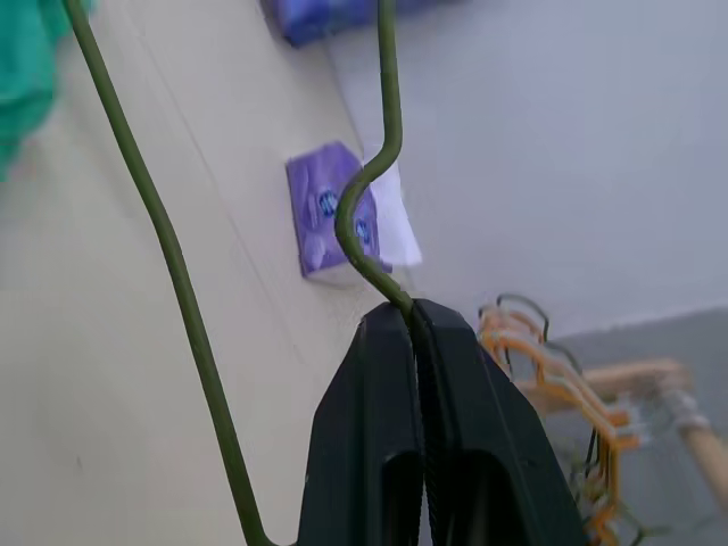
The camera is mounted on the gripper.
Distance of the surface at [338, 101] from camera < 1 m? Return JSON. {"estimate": true}
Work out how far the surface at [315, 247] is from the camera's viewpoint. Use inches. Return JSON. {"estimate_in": 16.7}
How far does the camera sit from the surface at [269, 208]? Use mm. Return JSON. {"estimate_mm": 404}
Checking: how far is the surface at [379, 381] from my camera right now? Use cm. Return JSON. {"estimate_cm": 6.8}
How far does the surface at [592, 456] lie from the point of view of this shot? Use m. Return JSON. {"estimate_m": 0.482}
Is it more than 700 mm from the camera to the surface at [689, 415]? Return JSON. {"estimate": false}
